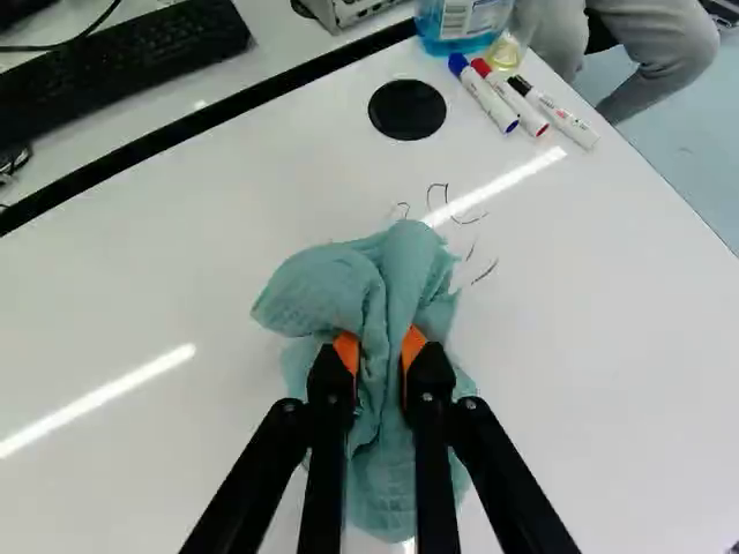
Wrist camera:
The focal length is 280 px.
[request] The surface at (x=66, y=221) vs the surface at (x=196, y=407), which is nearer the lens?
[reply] The surface at (x=66, y=221) and the surface at (x=196, y=407) differ in depth, and the closer of them is the surface at (x=196, y=407).
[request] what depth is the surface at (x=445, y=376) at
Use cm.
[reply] The surface at (x=445, y=376) has a depth from the camera of 11.3 centimetres.
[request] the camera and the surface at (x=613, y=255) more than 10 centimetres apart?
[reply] Yes
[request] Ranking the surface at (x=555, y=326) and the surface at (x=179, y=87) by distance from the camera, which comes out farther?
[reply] Comparing the surface at (x=555, y=326) with the surface at (x=179, y=87), the object at greater depth is the surface at (x=179, y=87).
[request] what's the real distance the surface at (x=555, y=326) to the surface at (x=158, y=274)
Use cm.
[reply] The Euclidean distance from the surface at (x=555, y=326) to the surface at (x=158, y=274) measures 38.1 centimetres.
